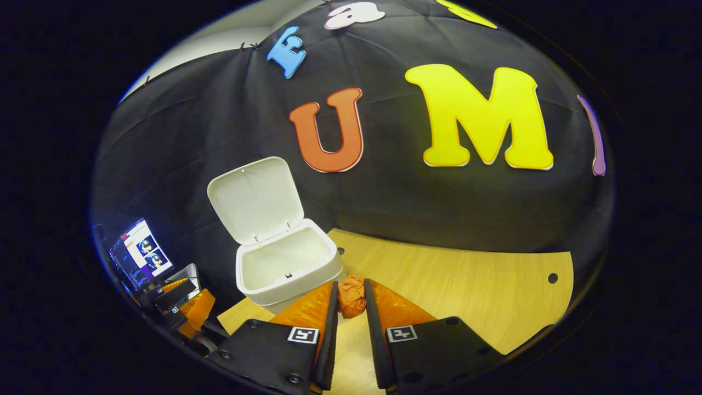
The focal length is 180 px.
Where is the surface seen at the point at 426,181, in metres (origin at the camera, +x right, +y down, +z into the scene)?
(0.203, -0.067, 0.456)

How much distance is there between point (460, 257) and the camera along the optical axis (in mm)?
513

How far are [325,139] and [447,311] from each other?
2.338ft

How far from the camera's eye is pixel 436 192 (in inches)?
17.97

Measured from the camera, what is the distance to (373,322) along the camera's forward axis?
73mm

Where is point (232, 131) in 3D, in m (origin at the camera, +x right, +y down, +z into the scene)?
(-0.603, -0.406, 0.657)

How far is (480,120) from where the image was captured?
290mm

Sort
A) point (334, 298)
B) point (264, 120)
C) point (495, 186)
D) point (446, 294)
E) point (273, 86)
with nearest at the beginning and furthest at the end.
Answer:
1. point (334, 298)
2. point (495, 186)
3. point (446, 294)
4. point (273, 86)
5. point (264, 120)

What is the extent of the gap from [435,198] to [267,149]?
690 mm

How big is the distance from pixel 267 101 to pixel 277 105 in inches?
2.65

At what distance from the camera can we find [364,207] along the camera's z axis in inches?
24.23

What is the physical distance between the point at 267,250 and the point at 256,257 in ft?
0.13

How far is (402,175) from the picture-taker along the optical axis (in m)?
0.48

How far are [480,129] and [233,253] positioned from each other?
4.264ft

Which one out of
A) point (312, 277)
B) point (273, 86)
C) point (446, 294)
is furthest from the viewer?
point (273, 86)

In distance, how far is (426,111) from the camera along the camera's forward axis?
35.9cm

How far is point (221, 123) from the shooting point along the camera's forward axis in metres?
0.64

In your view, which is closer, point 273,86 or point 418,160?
point 418,160

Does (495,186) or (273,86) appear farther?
(273,86)

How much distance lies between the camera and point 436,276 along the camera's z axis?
470mm

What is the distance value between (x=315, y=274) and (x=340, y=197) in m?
0.44

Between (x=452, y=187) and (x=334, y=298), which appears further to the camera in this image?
(x=452, y=187)

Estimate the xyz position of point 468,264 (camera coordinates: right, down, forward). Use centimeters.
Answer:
(38.8, 23.4, 47.2)
